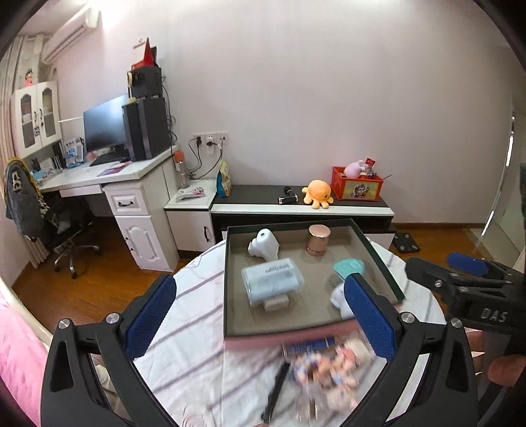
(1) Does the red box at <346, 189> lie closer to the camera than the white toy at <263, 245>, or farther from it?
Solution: farther
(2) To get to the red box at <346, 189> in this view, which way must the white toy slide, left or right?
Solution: right
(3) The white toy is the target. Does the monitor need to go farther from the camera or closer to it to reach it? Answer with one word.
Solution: closer
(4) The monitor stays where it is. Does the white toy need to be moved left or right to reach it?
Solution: left
